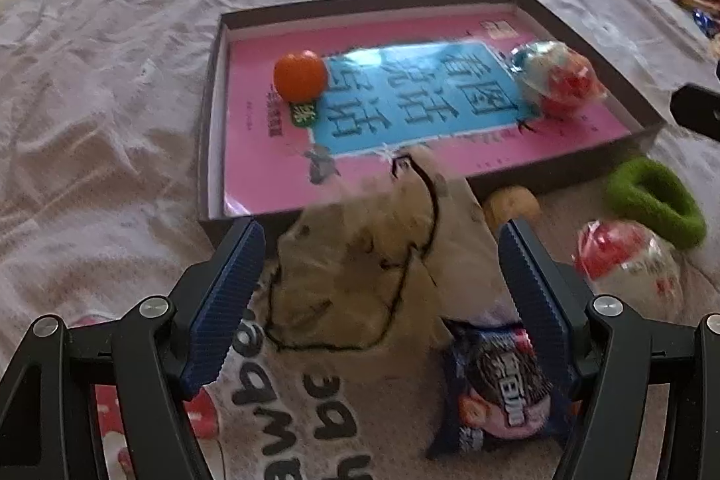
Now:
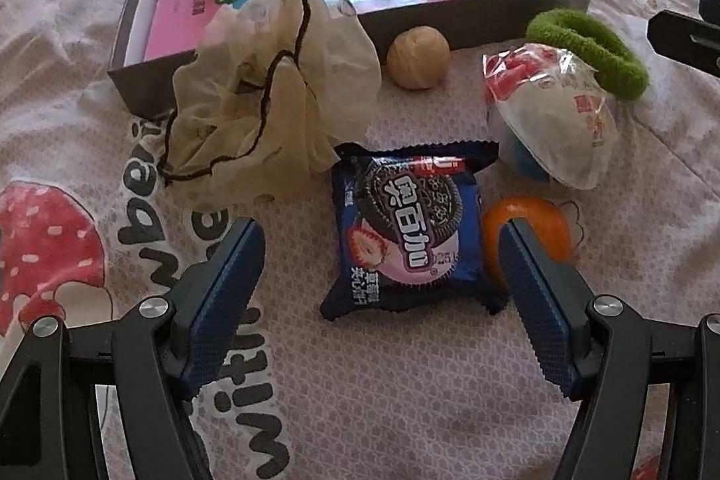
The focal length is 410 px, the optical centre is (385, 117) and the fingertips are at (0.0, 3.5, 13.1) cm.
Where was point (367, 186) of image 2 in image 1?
[476, 361]
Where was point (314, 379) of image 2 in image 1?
out of view
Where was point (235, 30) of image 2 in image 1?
[349, 204]
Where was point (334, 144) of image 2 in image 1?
[447, 322]
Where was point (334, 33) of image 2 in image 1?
[455, 223]
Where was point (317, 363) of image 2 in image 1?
out of view
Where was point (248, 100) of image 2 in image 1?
[356, 270]
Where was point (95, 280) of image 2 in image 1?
[207, 435]
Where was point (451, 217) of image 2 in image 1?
[545, 383]
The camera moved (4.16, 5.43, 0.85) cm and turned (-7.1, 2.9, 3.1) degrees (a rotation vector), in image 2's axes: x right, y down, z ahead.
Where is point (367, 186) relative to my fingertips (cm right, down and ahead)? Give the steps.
Same point in image 1: (476, 361)
Lens distortion: too large to triangulate
Depth ≈ 15.0 cm
Right of the camera = (x - centre x) * depth / focal length = (367 - 385) * 15.0 / 410 = -0.7 cm
Down from the camera = (y - centre y) * depth / focal length = (186 - 117) * 15.0 / 410 = 2.5 cm
Offset = (right, down, depth) - fingertips = (-0.7, 2.5, 15.0) - (0.0, 3.5, 13.1) = (-0.7, -1.0, 1.9) cm
Is that point where the fingertips would close? no
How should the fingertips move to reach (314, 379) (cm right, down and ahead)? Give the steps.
Same point in image 1: out of view, so can't triangulate
Depth ≈ 11.9 cm
Right of the camera ≈ -2.5 cm
Down from the camera ≈ 9.0 cm
Offset = (right, down, depth) - fingertips = (-2.5, 9.0, 11.9) - (0.0, 3.5, 13.1) = (-2.5, 5.5, -1.2) cm
Is that point where the fingertips would close? no
